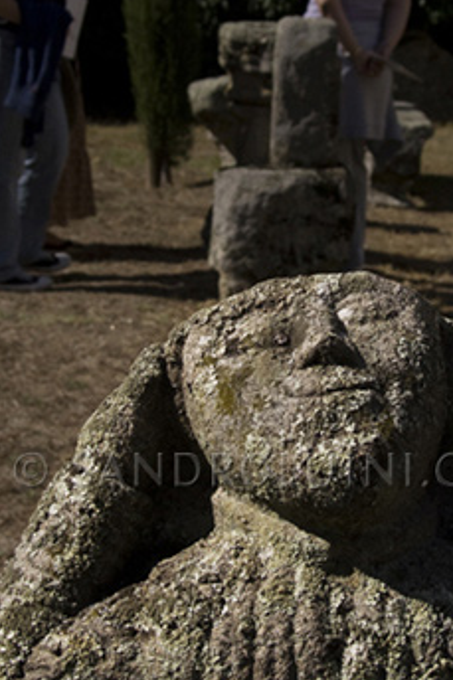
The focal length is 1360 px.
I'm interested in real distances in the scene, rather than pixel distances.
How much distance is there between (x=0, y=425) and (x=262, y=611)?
2.99m

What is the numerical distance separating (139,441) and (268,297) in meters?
0.33

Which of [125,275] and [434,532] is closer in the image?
[434,532]

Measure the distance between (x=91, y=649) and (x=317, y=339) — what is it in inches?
24.1

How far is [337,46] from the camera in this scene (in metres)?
5.95

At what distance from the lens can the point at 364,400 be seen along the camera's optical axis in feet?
6.91

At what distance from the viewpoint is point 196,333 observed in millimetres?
2328

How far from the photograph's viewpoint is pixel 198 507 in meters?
2.41

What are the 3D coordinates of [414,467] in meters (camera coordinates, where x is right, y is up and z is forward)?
(0.30, -0.20, 2.15)

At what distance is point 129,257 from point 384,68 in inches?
83.9

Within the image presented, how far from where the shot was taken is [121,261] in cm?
756

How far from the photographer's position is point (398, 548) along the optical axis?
2.18 metres

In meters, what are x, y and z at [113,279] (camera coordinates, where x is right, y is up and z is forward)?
(-0.59, 0.32, 7.12)

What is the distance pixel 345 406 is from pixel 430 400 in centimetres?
17

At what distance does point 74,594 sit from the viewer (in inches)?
89.8

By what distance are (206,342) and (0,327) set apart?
3.95 metres

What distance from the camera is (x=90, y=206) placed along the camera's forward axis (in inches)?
303

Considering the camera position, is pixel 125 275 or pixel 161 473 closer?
pixel 161 473

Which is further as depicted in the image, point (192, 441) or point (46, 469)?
point (46, 469)

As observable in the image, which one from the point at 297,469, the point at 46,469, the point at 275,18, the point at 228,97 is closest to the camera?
the point at 297,469

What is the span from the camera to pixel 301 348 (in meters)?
2.18

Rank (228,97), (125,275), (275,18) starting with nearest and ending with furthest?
(125,275)
(228,97)
(275,18)

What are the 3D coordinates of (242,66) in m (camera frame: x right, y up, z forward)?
(0.10, 1.71, 8.45)
